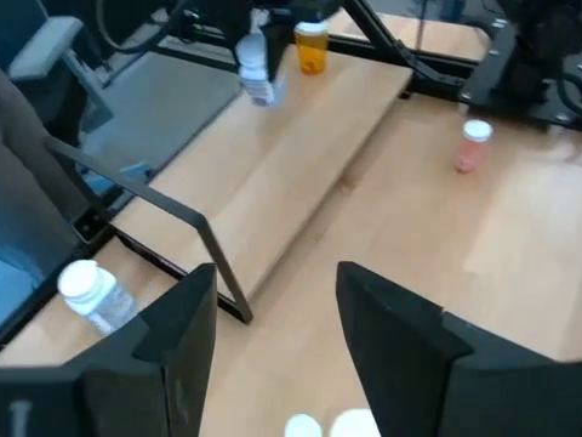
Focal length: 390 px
- Would you mind estimating how wide the white round bottle cap located at <78, 279> is, in cm? A rough figure will do. Format: JSON
- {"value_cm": 4}
- How far away from the viewer does the white round bottle cap located at <78, 279> sit, in cm? A rough figure will do. Format: JSON
- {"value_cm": 38}
